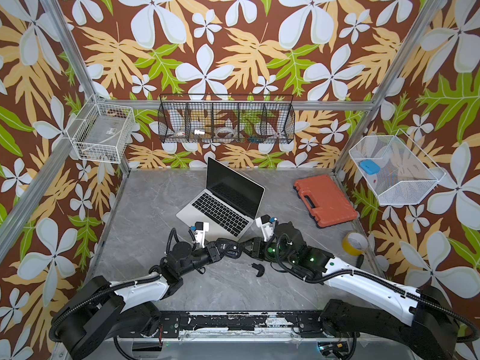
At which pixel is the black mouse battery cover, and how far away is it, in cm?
(260, 267), 88.2 cm
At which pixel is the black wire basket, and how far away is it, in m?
(194, 118), 0.986 m
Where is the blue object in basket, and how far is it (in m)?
(370, 167), 0.870 m
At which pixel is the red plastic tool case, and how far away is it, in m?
(325, 204), 1.015 m
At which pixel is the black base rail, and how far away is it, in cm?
(202, 325), 76.4 cm
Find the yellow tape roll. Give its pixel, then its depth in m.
(354, 243), 0.948 m
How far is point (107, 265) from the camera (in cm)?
89.7
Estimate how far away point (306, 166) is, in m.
1.25
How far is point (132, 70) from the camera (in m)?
0.85
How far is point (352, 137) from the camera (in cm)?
108.3
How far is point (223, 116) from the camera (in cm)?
97.2
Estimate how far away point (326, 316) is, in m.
0.66
